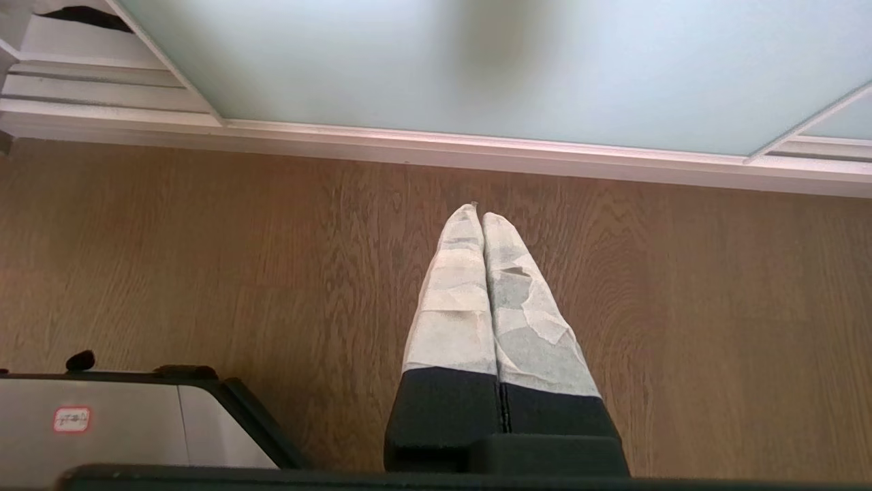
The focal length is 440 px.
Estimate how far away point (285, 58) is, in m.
0.525
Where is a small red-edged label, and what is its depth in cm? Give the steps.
Location: (71, 414)
Edges: (54, 419), (89, 419)
Apparent span = 89 - 54 = 35 px
Physical span ≈ 3.3 cm
Depth = focal length × physical span / apparent span = 440 × 3.3 / 35 = 41.5 cm
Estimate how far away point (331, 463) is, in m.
0.655
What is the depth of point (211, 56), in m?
0.529
